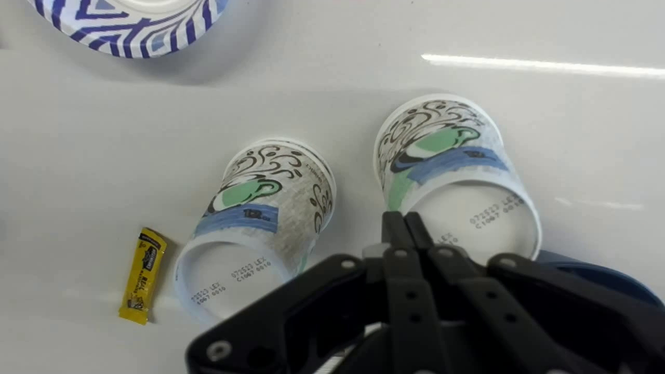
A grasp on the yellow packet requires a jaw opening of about 2.6 centimetres.
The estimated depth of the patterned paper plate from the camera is 24.3 centimetres.
